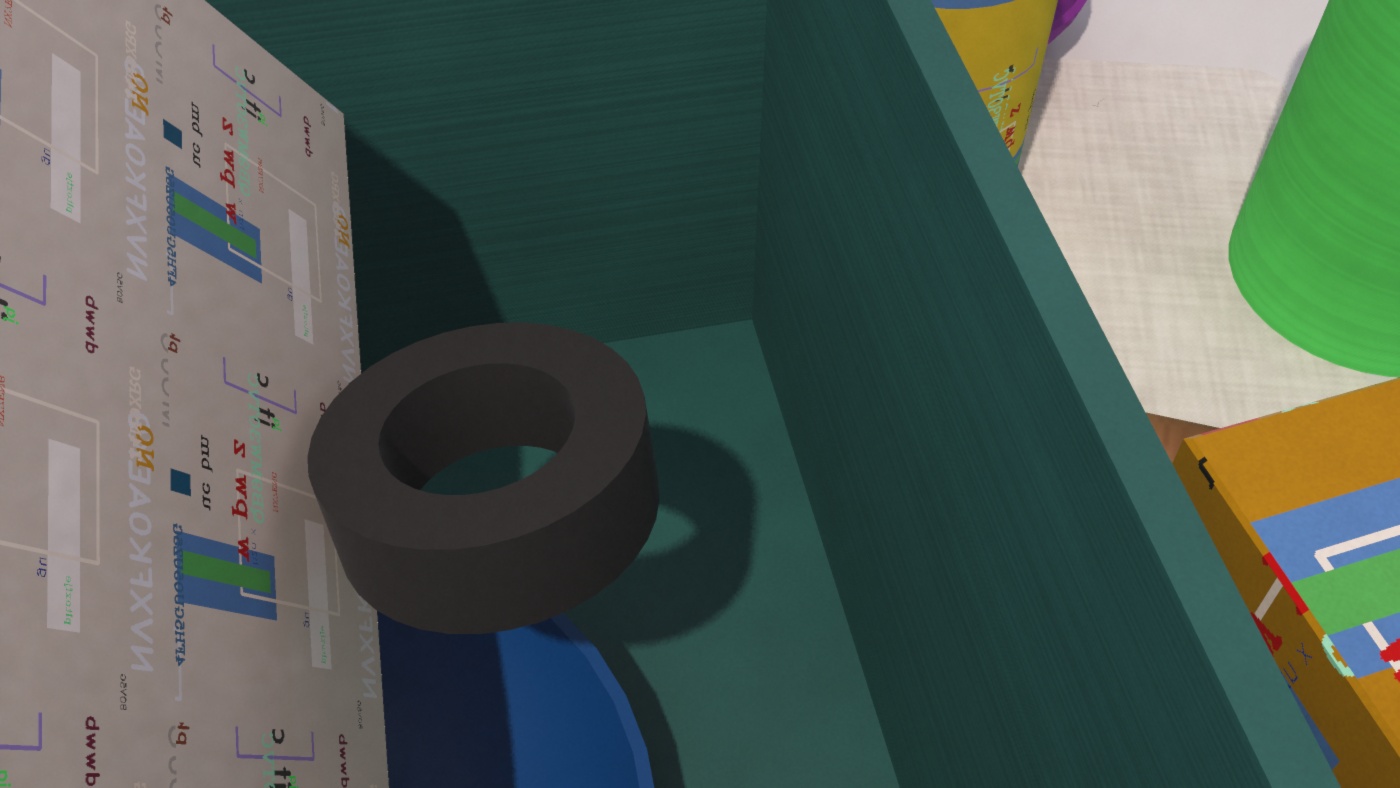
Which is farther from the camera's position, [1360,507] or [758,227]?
[758,227]

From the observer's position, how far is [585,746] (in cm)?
30.7

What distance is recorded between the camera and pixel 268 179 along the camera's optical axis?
0.241 metres

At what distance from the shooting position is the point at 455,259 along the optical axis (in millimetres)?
370

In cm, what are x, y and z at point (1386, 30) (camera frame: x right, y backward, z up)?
(16.8, -34.0, 8.9)

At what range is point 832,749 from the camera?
1.083ft

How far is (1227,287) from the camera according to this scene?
1.401ft

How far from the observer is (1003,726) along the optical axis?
0.239 meters

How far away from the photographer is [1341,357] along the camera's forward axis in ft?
1.329

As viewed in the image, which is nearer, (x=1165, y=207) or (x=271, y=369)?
(x=271, y=369)

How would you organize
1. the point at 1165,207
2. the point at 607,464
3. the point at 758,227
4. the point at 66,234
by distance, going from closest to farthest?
the point at 66,234 < the point at 607,464 < the point at 758,227 < the point at 1165,207

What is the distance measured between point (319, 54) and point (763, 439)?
0.155 meters

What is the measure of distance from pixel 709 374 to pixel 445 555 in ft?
0.665

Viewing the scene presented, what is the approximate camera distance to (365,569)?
0.215 m

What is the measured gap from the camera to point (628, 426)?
0.221 metres

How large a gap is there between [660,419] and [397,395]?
0.163m

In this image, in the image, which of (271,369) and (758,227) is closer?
(271,369)

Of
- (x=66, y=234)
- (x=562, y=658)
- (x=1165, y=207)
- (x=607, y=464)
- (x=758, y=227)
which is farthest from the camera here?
(x=1165, y=207)

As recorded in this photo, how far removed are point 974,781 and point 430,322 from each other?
20.0 centimetres

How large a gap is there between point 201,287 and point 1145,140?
0.347 m

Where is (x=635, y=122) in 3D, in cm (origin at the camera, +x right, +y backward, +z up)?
(-1.6, -34.6, 6.8)

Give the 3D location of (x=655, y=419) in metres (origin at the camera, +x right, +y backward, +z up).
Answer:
(-0.013, -0.391, -0.007)

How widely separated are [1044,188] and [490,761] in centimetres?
25.8
